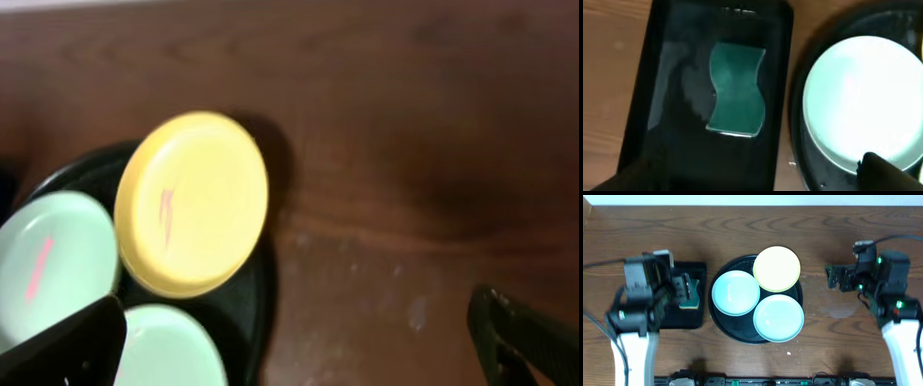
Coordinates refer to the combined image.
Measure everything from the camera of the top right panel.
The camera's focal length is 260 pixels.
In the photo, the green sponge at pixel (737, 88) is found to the left of the gripper.
